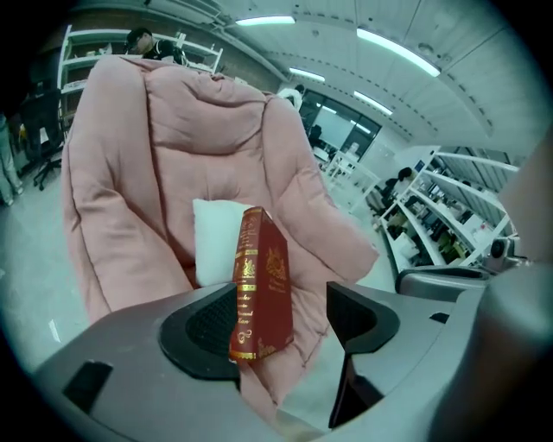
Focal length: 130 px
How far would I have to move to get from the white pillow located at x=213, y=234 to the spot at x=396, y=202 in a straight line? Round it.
307 centimetres.
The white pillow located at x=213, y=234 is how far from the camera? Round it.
27 centimetres.
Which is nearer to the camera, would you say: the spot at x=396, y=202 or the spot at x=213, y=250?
The spot at x=213, y=250.
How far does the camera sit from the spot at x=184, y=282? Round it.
17 centimetres.
